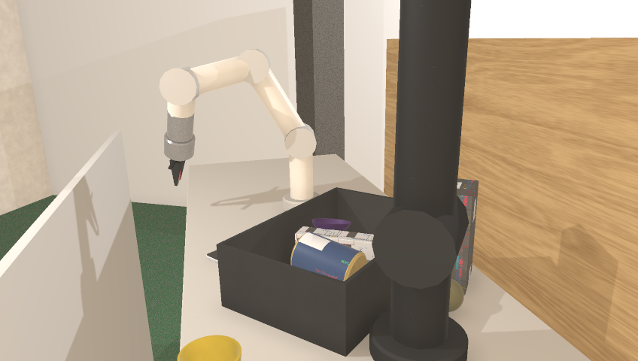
Input: Quick one: depth of the can at (x=326, y=256)? Answer in mm.
Output: 772 mm
Input: Quick one: depth of point (x=304, y=65)? Answer in mm.
Output: 2868 mm
Input: Quick one: depth of point (x=435, y=300)? Answer in mm.
Output: 651 mm
Input: Quick one: depth of the bowl at (x=329, y=226)? Answer in mm.
Output: 943 mm
Input: Quick one: depth of point (x=411, y=6)? Answer in mm.
Output: 557 mm
Input: Quick one: depth of point (x=341, y=283)? Answer in mm.
Output: 683 mm
Input: What distance separates point (x=214, y=217) from the camera? Answer in mm.
Output: 1281 mm
